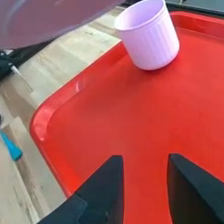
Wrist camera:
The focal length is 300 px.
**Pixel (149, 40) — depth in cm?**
around 44.1 cm

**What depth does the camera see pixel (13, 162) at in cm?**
around 49.6 cm

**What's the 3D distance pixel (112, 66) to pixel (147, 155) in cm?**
around 23.8 cm

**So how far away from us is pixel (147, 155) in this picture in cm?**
around 37.5 cm

